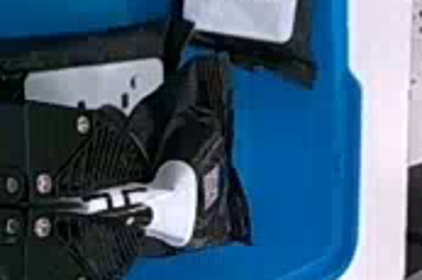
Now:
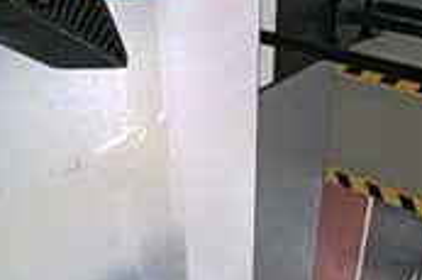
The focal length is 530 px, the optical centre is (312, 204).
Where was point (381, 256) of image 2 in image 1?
out of view
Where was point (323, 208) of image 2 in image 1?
out of view
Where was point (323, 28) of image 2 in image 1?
out of view
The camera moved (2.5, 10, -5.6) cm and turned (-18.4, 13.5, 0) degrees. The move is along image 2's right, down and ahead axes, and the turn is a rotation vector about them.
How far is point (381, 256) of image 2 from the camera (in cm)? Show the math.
Same point in image 1: out of view, so can't triangulate
Depth ≈ 479.0 cm
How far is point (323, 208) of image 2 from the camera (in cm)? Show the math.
Same point in image 1: out of view, so can't triangulate
Depth ≈ 314.0 cm
